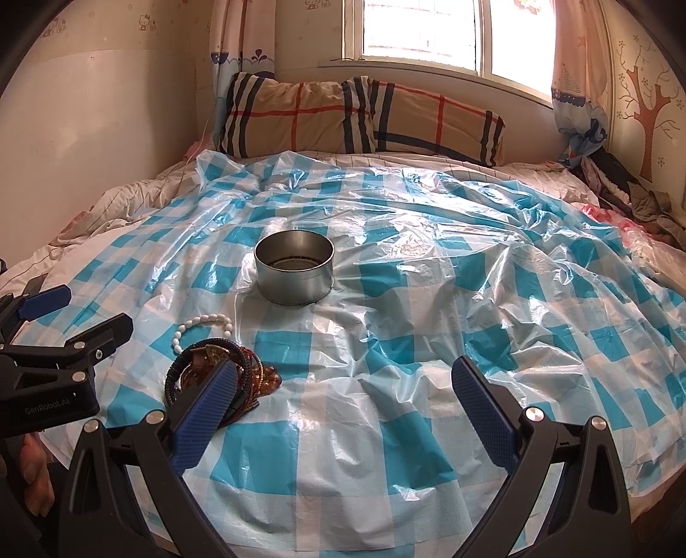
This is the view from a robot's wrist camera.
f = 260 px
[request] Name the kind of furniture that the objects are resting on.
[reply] A bed covered with a plastic sheet.
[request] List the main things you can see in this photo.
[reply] There are two pillows, a round metal container, a string of white beads, a bundle of dark bands and reddish-brown beads, a checked plastic sheet, curtains, a window and black gripper parts.
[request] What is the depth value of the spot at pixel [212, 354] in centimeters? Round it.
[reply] About 19 cm
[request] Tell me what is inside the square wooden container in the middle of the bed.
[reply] The container is round and metal, and looks empty.
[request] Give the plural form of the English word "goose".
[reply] Geese.
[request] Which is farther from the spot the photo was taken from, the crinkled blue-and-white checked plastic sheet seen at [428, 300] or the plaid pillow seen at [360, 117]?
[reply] The plaid pillow
